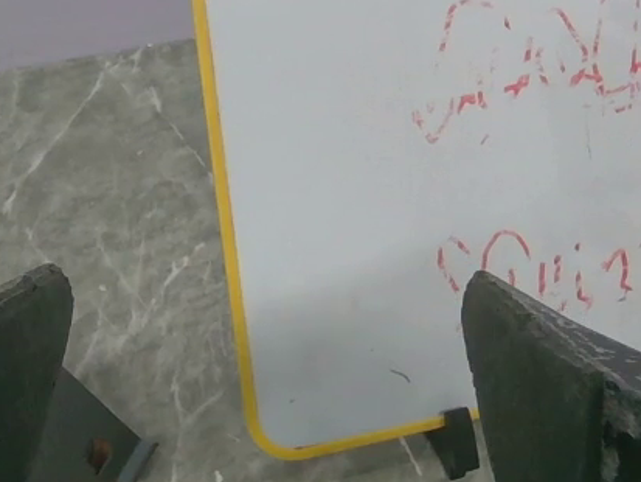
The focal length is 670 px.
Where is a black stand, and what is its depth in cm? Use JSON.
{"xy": [450, 439], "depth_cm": 33.9}
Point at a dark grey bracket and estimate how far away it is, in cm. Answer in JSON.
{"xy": [93, 454], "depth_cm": 33.3}
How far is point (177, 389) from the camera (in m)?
0.377
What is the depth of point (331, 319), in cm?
32.5
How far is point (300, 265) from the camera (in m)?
0.317
